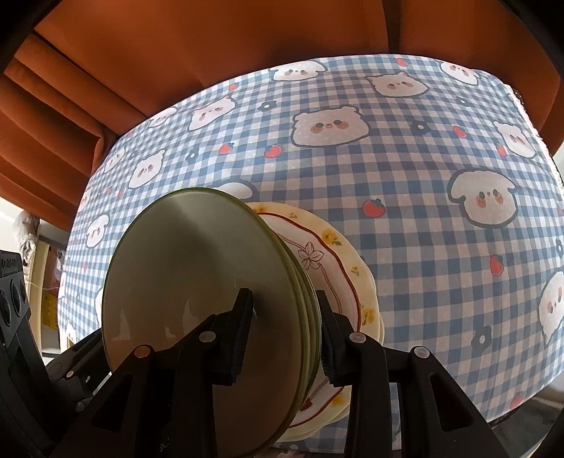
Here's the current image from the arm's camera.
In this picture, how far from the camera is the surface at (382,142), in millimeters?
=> 215 mm, roughly.
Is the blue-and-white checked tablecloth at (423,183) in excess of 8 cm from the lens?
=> yes
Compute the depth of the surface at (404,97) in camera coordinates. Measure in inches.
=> Around 9.0 in.
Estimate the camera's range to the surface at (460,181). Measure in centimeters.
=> Looks like 17.1 cm.
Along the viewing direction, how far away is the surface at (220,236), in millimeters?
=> Its depth is about 106 mm.
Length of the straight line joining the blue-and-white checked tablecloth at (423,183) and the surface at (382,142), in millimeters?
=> ~69 mm
